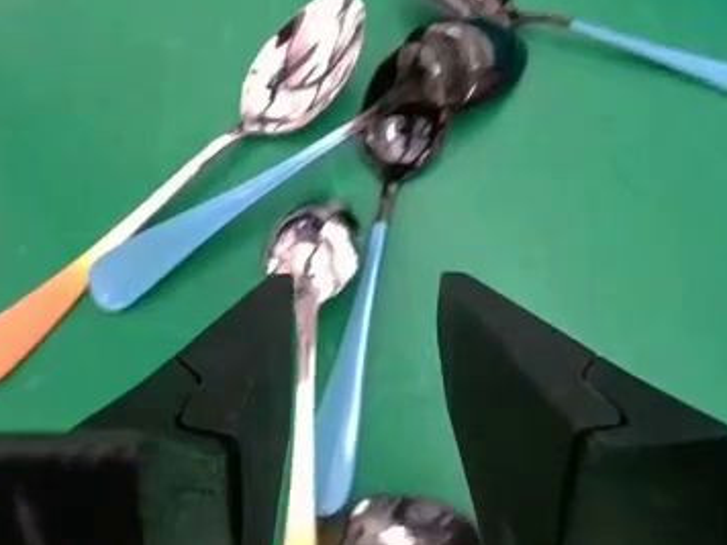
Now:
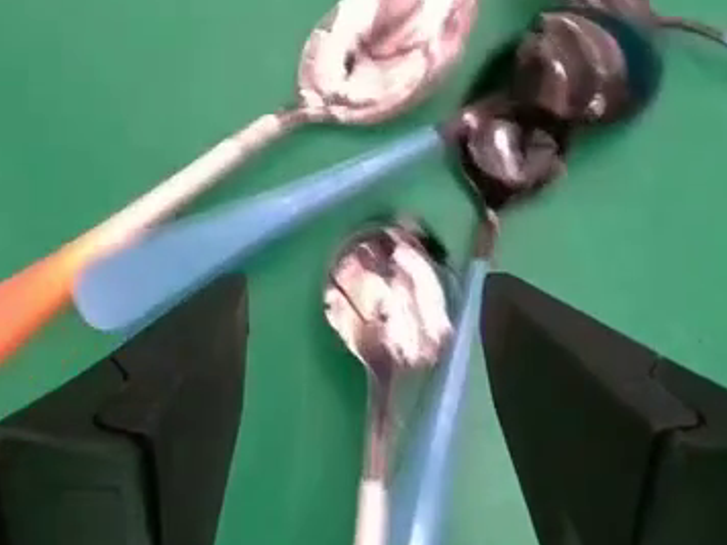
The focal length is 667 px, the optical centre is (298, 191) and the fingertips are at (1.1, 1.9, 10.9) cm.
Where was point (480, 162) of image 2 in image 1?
[376, 151]
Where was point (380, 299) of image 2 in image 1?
[309, 260]
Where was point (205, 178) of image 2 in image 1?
[178, 189]
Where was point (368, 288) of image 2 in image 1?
[300, 254]
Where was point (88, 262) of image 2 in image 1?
[99, 261]
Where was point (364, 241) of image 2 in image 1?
[298, 222]
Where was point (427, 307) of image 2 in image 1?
[342, 263]
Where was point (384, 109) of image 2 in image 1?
[302, 121]
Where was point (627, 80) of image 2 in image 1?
[497, 67]
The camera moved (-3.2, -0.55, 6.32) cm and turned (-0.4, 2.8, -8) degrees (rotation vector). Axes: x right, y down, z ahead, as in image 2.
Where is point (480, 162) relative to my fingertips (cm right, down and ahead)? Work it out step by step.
Match in image 1: (376, 151)
Lens distortion: small
With the camera's turn undone = (376, 151) rotated by (0.4, -2.8, 8) degrees = (348, 155)
Parallax in x = 348 - 480 = -132 px
Pixels from centre = 348 - 298 = 50 px
Depth = (focal length * move right - pixels from centre * move ahead) / parallax = (667 * (-3.2) - 50 * 6.32) / (-132) = (-2134.4 - 316) / (-132) = -2450.4 / (-132) = 18.6 cm
Right of the camera = (x - centre x) * depth / focal length = (480 - 298) * 18.6 / 667 = 5.1 cm
Down from the camera = (y - centre y) * depth / focal length = (162 - 191) * 18.6 / 667 = -0.8 cm
Offset = (right, down, depth) - fingertips = (5.1, -0.8, 18.6) - (1.1, 1.9, 10.9) = (4.0, -2.7, 7.7) cm
Would closing now pinch that exact spot? no
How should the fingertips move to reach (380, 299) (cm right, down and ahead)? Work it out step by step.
Match in image 1: (309, 260)
Lens distortion: small
With the camera's turn undone = (309, 260) rotated by (0.4, -2.8, 8) degrees = (267, 254)
Parallax in x = 267 - 380 = -113 px
Pixels from centre = 267 - 298 = -31 px
Depth = (focal length * move right - pixels from centre * move ahead) / parallax = (667 * (-3.2) - (-31) * 6.32) / (-113) = (-2134.4 - (-195.92)) / (-113) = -1938.48 / (-113) = 17.2 cm
Right of the camera = (x - centre x) * depth / focal length = (380 - 298) * 17.2 / 667 = 2.1 cm
Down from the camera = (y - centre y) * depth / focal length = (299 - 191) * 17.2 / 667 = 2.8 cm
Offset = (right, down, depth) - fingertips = (2.1, 2.8, 17.2) - (1.1, 1.9, 10.9) = (1.0, 0.9, 6.3) cm
Would closing now pinch that exact spot? no
